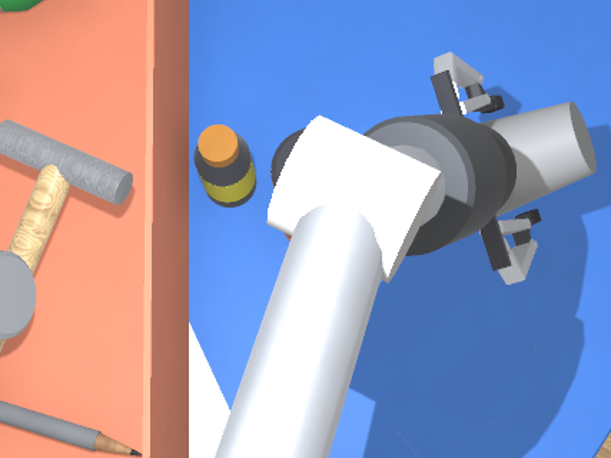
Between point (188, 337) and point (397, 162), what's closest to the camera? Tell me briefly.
In the comparison between point (188, 337) and point (397, 162), the closer to the camera is point (397, 162).

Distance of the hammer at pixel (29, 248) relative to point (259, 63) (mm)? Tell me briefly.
As the crow flies, point (259, 63) to the hammer at pixel (29, 248) is 260 millimetres.

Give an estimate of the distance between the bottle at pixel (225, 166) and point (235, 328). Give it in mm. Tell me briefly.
Straight-line distance, the bottle at pixel (225, 166) to point (235, 328): 135 millimetres.

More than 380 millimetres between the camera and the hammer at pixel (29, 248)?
Yes.

